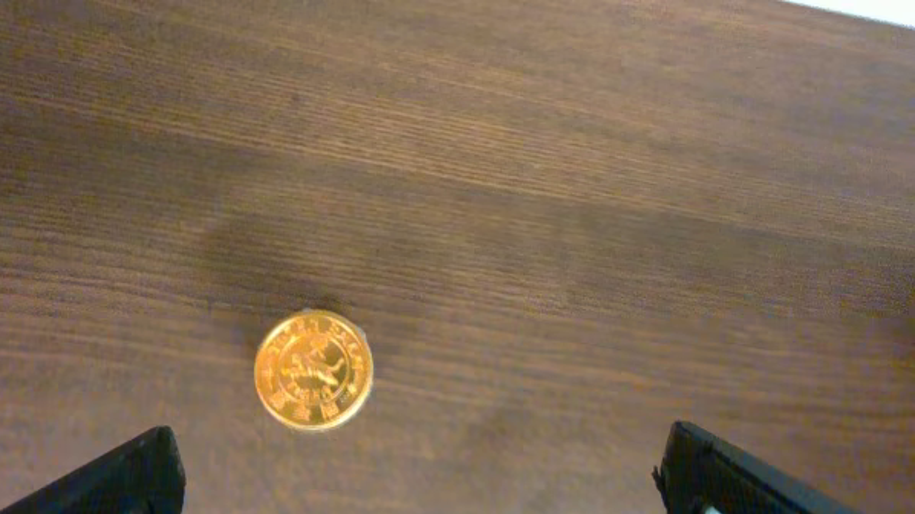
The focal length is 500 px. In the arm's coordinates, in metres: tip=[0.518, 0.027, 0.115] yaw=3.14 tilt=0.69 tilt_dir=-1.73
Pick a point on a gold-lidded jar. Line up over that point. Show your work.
Gold-lidded jar: at (314, 364)
Going straight down, the gripper lands at: (386, 416)
Gap right in the picture ≈ -0.028 m
Gap up in the picture ≈ 0.020 m
Picture right, in the arm's axes = (cos(yaw), sin(yaw)) = (cos(3.14), sin(3.14)) = (-1.000, 0.002)
Picture up, in the arm's axes = (-sin(yaw), cos(yaw)) = (-0.002, -1.000)
Move = gap right × picture right + gap up × picture up = -0.028 × (-1.000, 0.002) + 0.020 × (-0.002, -1.000) = (0.028, -0.020) m
Target = tip + move = (0.518, 0.027) + (0.028, -0.020) = (0.546, 0.007) m
Distance to move = √(0.028² + (-0.020)²) = 0.034 m
Lined up before moving (within 0.02 m)? 0.034 ≥ 0.02, so no
